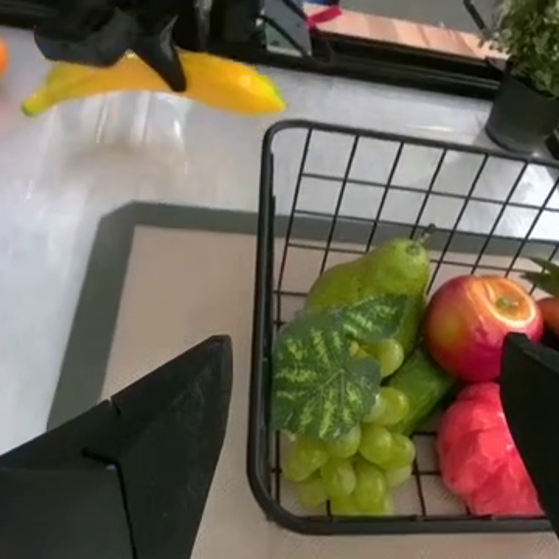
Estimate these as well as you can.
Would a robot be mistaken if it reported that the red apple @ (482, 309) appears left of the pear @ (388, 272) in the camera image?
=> yes
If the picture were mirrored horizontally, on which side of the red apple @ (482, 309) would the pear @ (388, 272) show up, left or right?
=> right
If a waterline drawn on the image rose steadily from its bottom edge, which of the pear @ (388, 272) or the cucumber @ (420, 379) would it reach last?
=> the pear
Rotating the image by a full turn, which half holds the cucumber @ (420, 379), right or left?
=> right
